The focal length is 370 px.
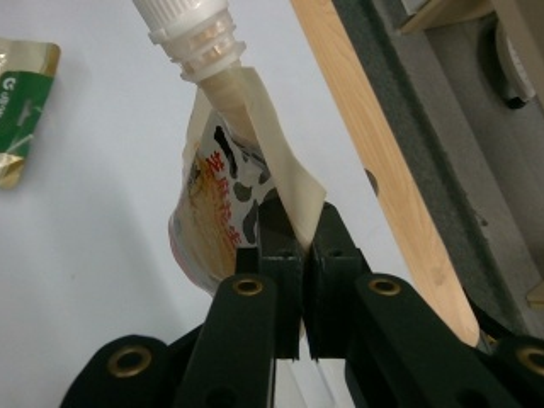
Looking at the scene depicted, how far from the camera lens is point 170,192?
345mm

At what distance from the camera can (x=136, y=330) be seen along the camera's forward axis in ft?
1.008

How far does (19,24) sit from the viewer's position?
323 millimetres

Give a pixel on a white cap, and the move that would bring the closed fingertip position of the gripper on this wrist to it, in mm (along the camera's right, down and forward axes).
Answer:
[186, 26], offset (-23, -42, -40)

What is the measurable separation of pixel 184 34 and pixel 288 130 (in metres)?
0.347

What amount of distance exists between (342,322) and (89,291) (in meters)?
0.279

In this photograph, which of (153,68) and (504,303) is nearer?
(153,68)

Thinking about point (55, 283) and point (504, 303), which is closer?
point (55, 283)

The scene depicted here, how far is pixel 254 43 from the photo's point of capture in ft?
1.390

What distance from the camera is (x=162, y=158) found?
349 mm

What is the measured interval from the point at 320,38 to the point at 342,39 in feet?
0.121

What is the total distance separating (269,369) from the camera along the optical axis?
0.051 m

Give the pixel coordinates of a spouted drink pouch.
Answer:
(230,199)

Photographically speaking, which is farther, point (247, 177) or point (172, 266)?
point (172, 266)

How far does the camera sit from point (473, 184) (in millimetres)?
1447

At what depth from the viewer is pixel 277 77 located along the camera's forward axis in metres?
0.426

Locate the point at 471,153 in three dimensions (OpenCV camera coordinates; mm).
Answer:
(792, -199, 1482)

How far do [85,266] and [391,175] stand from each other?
375mm

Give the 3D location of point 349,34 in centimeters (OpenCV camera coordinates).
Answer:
(28.6, -62.8, 137.2)
